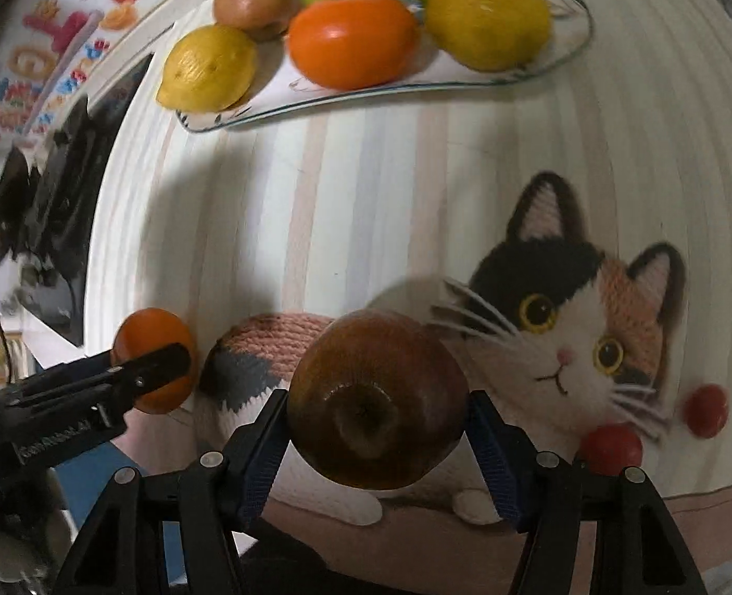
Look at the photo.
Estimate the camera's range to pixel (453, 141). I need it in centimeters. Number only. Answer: 13.2
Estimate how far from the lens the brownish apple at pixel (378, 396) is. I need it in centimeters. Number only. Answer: 8.0
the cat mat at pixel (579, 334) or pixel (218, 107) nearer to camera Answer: cat mat at pixel (579, 334)
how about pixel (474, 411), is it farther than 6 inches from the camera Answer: No
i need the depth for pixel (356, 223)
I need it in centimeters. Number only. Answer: 14.7
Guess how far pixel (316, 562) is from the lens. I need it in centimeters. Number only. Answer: 14.6
